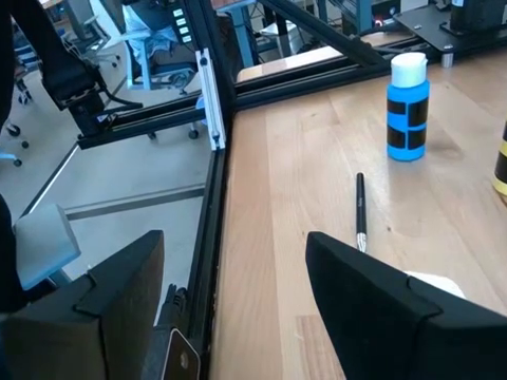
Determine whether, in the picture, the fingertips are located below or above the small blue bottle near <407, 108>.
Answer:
below
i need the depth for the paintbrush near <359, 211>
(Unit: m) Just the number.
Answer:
0.302
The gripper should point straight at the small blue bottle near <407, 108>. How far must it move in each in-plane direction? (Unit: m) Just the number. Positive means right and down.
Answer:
+0.169, -0.014
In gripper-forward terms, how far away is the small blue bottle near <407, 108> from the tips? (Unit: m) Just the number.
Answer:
0.218
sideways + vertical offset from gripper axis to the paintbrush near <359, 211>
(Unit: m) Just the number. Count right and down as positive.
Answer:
+0.124, +0.070
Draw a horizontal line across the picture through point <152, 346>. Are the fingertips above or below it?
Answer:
above
